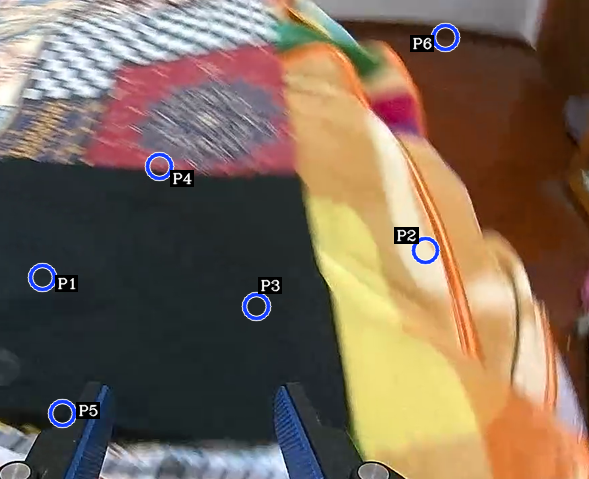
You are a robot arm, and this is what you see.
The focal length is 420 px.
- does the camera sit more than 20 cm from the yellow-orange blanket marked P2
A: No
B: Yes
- B
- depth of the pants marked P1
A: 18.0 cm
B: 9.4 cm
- A
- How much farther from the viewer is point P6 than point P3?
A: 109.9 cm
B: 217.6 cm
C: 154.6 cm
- C
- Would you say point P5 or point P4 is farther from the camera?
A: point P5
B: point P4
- B
